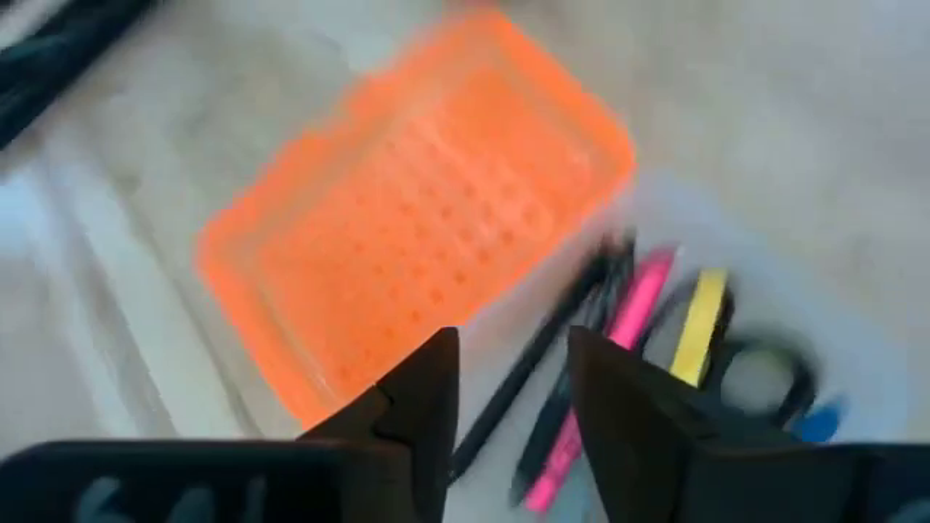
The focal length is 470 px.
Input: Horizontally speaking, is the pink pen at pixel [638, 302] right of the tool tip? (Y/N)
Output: Y
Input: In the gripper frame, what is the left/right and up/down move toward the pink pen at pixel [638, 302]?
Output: right 6.2 centimetres, down 3.1 centimetres
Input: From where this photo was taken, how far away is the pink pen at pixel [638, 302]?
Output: 20.1 centimetres
